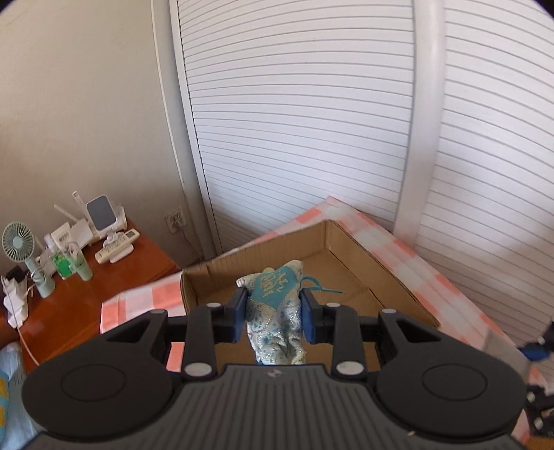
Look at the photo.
[request] Which of the spot at [288, 351] or the open cardboard box near [346, 249] is the shorter distance from the camera?
[reply] The spot at [288, 351].
[request] camera to the wooden nightstand near [87, 287] distance pls
Report lengths in inches. Round it.
[reply] ~19 inches.
[request] What's the camera depth reading for the spot at [92, 216]? Report lengths in inches. Round it.
[reply] ~21 inches.
